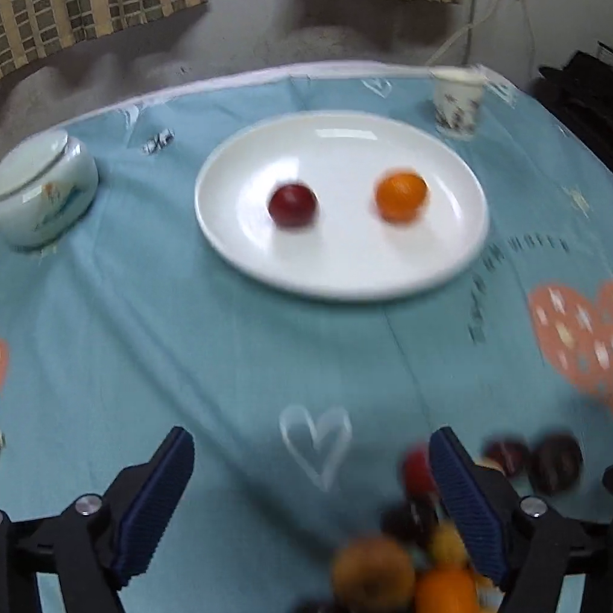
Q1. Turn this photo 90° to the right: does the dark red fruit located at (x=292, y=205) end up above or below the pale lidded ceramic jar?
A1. below

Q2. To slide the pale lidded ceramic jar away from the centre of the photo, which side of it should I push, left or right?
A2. right

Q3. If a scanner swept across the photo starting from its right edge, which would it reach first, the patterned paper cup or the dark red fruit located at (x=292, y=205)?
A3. the patterned paper cup

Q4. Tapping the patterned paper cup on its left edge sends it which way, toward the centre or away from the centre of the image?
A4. away from the centre

